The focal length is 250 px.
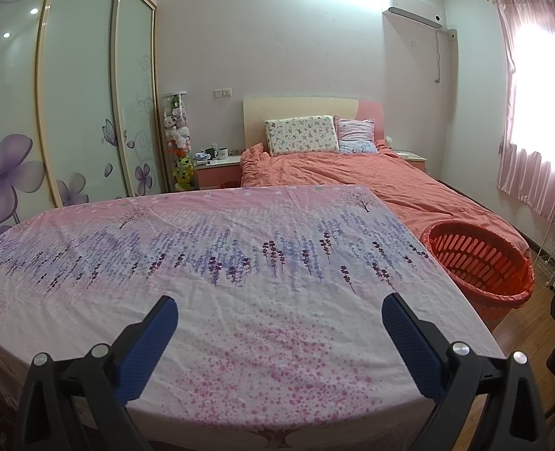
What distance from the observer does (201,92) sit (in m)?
2.114

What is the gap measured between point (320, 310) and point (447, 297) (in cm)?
19.2

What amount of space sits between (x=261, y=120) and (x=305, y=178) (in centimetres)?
102.1

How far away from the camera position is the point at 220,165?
210.5cm

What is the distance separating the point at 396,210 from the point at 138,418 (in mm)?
1270

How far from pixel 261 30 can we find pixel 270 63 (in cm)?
39.6

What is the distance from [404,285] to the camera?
0.318 m

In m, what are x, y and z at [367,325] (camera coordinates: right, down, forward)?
(0.109, 0.121, 0.271)

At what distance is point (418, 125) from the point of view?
8.312 feet

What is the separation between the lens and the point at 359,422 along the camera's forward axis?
174mm

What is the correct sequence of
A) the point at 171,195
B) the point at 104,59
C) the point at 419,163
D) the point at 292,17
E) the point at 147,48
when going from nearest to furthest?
the point at 171,195 < the point at 104,59 < the point at 147,48 < the point at 292,17 < the point at 419,163

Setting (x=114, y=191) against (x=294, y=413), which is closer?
(x=294, y=413)

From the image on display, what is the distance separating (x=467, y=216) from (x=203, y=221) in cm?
130.6

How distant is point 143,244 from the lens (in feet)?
1.386

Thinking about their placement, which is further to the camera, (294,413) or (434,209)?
(434,209)

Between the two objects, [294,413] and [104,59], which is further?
[104,59]

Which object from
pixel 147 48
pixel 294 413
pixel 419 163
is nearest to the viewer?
pixel 294 413

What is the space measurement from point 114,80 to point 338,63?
82.49 inches

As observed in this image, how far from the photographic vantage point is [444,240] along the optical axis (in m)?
0.501

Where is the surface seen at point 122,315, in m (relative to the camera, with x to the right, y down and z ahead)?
(-0.205, 0.117, 0.265)

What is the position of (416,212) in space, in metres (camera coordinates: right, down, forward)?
(0.710, -0.069, 1.131)

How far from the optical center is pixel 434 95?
2358 mm

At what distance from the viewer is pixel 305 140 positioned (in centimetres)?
217.7
